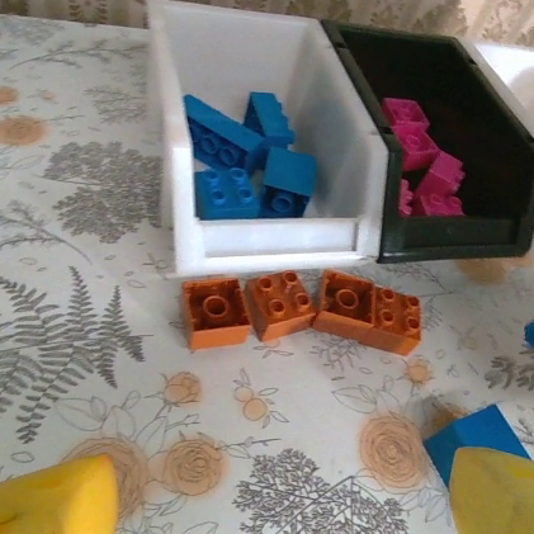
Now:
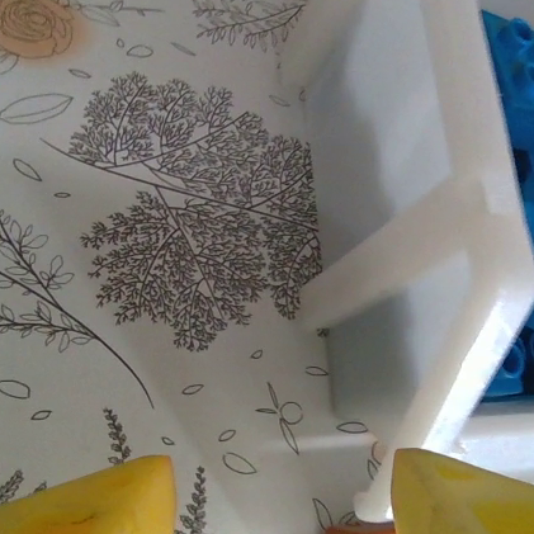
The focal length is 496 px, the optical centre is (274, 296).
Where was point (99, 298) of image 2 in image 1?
[63, 228]
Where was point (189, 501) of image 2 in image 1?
[112, 297]
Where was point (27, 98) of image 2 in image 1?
[22, 159]
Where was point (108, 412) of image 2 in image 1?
[71, 267]
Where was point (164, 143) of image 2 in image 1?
[88, 167]
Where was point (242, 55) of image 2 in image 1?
[125, 126]
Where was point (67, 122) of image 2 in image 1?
[41, 165]
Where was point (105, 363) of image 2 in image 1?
[68, 250]
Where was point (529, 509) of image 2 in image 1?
on the gripper
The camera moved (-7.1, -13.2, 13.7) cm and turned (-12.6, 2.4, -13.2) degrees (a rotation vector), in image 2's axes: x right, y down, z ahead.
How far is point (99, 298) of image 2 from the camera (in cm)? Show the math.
Same point in image 1: (63, 228)
Lens distortion: small
Without the rotation = (63, 228) rotated by (12.6, -2.4, 13.2) degrees = (59, 55)
Disparity in y = 55 - 298 = -243 px
Pixels from centre = 55 - 296 = -241 px
Depth = (focal length * move down - pixels from centre * move ahead) / disparity = (496 * (-13.2) - (-241) * 13.7) / (-243) = (-6547.2 - (-3301.7)) / (-243) = -3245.5 / (-243) = 13.4 cm
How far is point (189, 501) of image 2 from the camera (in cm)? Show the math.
Same point in image 1: (112, 297)
Lens distortion: small
Without the rotation = (112, 297) rotated by (12.6, -2.4, 13.2) degrees = (100, 144)
Disparity in y = 144 - 501 = -357 px
Pixels from centre = 144 - 296 = -152 px
Depth = (focal length * move down - pixels from centre * move ahead) / disparity = (496 * (-13.2) - (-152) * 13.7) / (-357) = (-6547.2 - (-2082.4)) / (-357) = -4464.8 / (-357) = 12.5 cm
